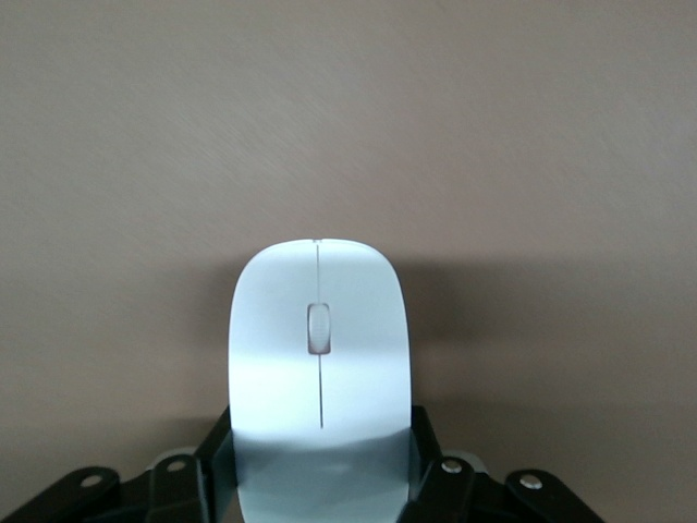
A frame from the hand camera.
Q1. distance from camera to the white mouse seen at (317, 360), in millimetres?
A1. 131mm

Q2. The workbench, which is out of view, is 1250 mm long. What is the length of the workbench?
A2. The workbench is 1250 mm long.

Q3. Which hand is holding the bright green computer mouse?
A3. The mouse is white, not green, and no human hand is visible.

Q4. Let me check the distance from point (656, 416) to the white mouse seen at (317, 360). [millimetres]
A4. 142mm

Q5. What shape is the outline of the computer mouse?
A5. It is a long oval with a rounded top.

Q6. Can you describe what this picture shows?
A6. A white computer mouse with a scroll wheel sits between the black gripper parts in front of a plain greyish-beige surface.

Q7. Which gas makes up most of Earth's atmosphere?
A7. Nitrogen

